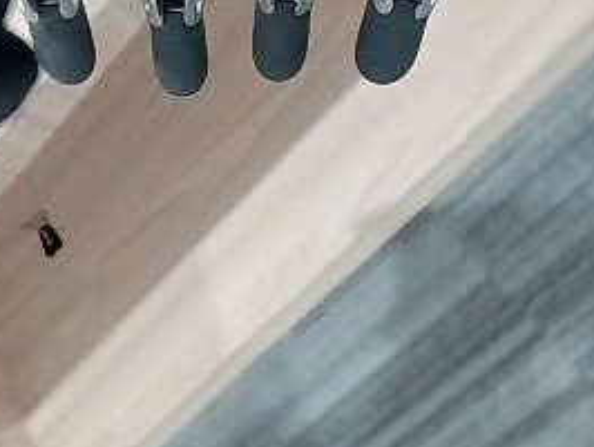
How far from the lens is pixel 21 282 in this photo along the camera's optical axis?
74.5cm

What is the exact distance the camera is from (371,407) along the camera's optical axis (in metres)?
0.658

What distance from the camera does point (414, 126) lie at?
2.027ft

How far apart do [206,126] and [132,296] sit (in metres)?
0.187

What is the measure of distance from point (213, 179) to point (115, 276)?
0.146 metres

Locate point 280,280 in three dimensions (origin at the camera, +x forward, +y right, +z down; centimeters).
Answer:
(64.1, -1.6, 5.1)

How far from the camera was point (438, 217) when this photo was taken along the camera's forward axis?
2.182 feet

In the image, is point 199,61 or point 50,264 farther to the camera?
point 50,264

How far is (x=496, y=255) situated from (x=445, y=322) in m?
0.071

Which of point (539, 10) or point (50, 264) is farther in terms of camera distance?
point (50, 264)

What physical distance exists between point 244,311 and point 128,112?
0.248 m

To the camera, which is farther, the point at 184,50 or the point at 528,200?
the point at 528,200

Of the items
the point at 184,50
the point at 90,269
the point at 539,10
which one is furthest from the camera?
the point at 90,269

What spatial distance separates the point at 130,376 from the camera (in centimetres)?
68.0

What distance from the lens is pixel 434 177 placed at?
63.2cm

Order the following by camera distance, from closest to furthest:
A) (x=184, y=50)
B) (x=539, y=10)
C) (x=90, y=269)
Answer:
(x=184, y=50), (x=539, y=10), (x=90, y=269)

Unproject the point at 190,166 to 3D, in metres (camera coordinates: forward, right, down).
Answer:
(0.686, -0.104, -0.057)

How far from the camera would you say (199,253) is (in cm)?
67.1

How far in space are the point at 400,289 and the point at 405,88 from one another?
7.06 inches

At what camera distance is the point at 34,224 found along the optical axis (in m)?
0.749

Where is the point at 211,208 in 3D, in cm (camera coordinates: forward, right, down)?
(67.2, -8.2, -1.4)

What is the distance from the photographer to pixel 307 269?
2.080 feet

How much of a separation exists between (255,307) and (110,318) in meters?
0.161
